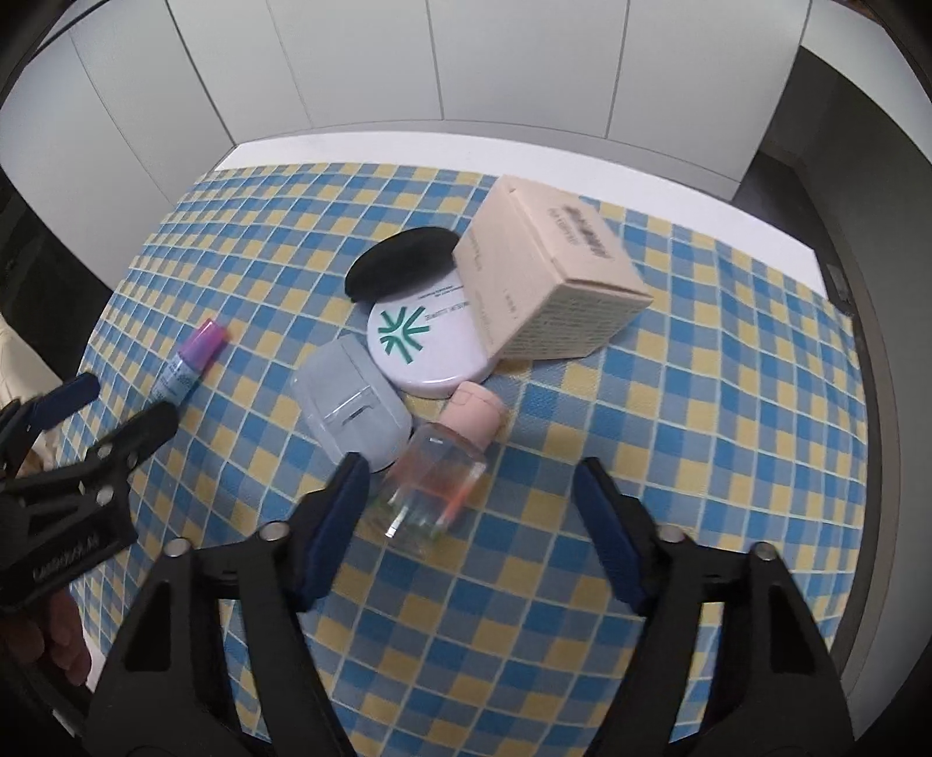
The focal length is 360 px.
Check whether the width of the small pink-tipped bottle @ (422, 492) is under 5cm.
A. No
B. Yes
B

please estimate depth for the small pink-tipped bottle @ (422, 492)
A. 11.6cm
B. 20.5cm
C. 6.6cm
A

